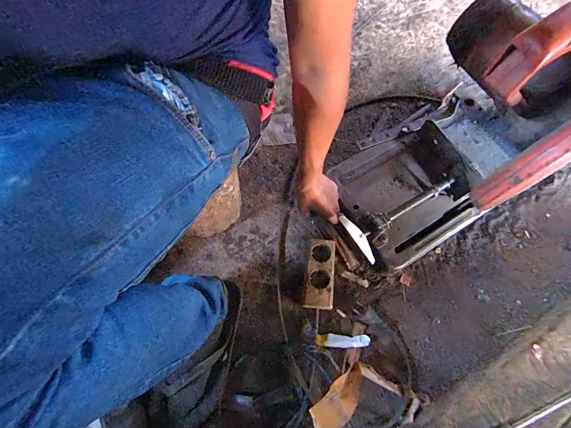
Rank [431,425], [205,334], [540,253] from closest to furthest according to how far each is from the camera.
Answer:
[205,334] → [431,425] → [540,253]

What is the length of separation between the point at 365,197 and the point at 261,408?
18.20 inches

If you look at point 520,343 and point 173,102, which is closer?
point 173,102

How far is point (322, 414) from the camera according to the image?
0.436 meters

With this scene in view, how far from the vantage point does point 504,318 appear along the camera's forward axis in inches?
24.30

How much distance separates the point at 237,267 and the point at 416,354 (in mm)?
406

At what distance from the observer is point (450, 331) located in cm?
61.0

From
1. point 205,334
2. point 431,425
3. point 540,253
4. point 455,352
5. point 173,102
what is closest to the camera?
point 173,102

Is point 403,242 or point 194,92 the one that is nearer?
point 194,92

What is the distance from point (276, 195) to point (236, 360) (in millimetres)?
360

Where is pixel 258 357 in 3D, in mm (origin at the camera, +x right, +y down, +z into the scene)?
(-53, 285, 589)

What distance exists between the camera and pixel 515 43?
26.2 centimetres

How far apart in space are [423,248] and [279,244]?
0.306 m

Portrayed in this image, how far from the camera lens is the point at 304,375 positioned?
551 mm

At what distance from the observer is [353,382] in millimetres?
527

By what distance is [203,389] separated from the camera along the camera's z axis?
541 millimetres

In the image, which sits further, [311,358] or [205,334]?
[311,358]

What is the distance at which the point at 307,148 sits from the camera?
0.464m

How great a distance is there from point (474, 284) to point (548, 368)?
181mm

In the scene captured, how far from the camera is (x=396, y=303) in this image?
0.627m

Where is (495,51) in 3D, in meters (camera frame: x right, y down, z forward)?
(0.306, -0.237, 0.427)

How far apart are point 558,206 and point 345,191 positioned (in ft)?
1.765

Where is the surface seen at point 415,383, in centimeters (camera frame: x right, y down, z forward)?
(24.9, 32.5, 56.8)
